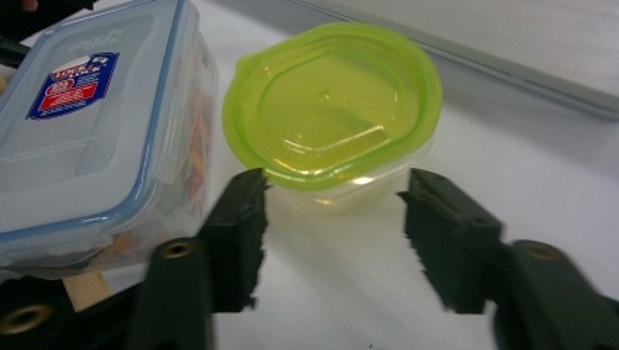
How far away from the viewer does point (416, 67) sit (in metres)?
0.154

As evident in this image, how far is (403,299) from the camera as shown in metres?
0.156

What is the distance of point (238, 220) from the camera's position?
73 mm

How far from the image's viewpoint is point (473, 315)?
14.6 centimetres

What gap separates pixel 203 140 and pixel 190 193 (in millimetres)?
47

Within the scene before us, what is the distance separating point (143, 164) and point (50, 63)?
0.438 feet

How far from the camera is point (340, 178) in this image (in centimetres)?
13.7

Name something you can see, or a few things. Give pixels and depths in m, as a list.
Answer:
- lime lid (333, 102): 0.161 m

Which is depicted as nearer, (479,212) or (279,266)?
(479,212)

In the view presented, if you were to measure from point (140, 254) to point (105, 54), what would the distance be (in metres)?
0.129

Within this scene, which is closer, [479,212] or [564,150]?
[479,212]

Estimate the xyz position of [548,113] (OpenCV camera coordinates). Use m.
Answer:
(0.146, -0.038, 0.193)

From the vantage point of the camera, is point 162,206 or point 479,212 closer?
point 479,212

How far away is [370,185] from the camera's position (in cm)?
19.2

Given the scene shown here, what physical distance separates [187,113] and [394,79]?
12.1 cm

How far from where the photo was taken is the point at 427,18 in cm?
24.0

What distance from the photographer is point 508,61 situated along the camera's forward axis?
20.1 cm

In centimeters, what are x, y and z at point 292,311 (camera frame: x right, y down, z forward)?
(-0.8, 7.1, 16.4)
